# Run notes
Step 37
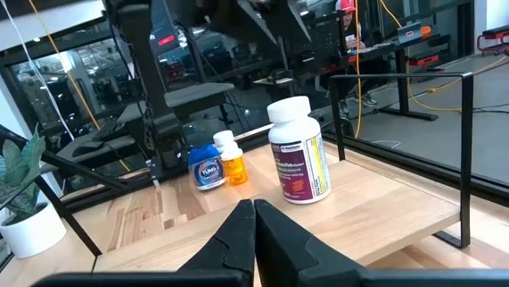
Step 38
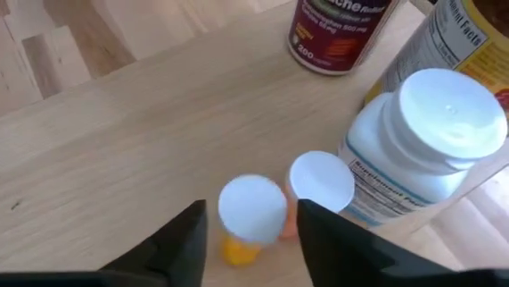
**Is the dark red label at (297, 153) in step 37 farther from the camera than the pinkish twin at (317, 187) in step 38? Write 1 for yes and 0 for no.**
1

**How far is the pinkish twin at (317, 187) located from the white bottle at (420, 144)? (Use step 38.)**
Approx. 38 millimeters.

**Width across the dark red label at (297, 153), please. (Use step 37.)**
Approx. 35 millimeters.

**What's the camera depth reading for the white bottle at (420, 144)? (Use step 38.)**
Approx. 100 millimeters.

